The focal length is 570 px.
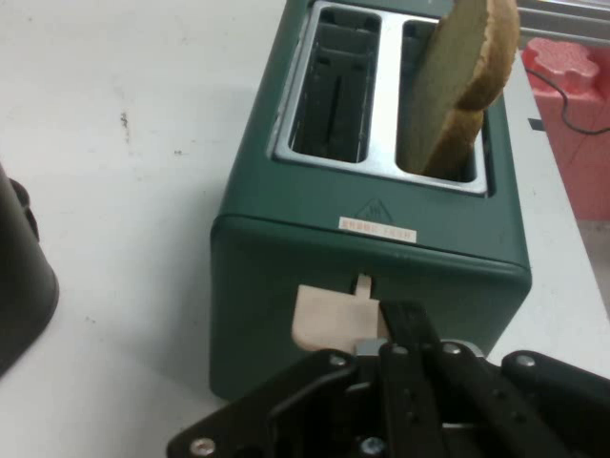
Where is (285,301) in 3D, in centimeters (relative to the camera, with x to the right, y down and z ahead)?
(-0.9, 3.2, 24.7)

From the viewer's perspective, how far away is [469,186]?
245 mm

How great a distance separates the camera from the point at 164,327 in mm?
362

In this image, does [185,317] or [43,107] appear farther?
[43,107]

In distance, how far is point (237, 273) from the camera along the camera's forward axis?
0.774 ft

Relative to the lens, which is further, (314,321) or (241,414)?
(314,321)

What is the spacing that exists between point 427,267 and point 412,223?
0.019 m

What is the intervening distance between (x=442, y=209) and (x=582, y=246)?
0.273 meters

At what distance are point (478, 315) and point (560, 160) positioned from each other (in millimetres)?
1014

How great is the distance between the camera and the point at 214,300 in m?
0.256

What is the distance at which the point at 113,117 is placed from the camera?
0.488 metres

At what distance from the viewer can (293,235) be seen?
0.725 feet

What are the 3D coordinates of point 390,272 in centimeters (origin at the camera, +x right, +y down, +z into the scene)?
(3.3, 1.7, 22.4)

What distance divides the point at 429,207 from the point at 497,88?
0.061m

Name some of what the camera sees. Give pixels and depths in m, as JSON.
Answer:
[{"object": "pale wooden lever", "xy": [329, 320], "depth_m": 0.204}]

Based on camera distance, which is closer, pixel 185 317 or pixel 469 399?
pixel 469 399

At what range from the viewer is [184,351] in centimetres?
35.2

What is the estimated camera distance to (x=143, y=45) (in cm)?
56.5
